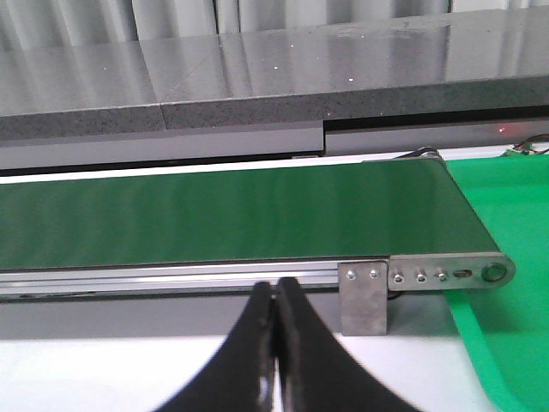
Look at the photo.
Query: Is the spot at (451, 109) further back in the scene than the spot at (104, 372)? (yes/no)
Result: Yes
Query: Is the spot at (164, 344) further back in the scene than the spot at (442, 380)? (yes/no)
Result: Yes
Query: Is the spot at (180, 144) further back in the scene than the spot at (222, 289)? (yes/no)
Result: Yes
